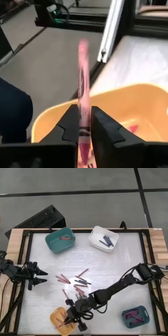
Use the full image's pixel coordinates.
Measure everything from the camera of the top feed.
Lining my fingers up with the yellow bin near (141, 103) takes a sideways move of 3.1 in to the right.
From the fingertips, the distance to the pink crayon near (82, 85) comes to 0.7 in.
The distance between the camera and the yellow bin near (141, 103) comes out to 7.7 in.
